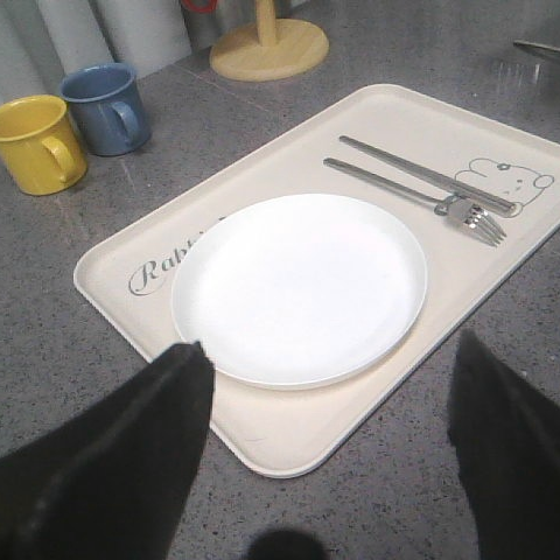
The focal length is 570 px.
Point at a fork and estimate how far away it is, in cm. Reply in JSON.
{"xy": [468, 216], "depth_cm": 45.3}
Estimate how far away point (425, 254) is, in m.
0.44
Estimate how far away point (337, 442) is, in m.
0.33
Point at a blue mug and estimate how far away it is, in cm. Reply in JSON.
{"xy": [100, 93], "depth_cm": 57.9}
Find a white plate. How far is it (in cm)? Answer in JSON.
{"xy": [302, 286], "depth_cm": 42.7}
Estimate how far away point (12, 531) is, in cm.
6.1
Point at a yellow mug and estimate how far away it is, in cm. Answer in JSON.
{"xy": [30, 133], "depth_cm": 49.8}
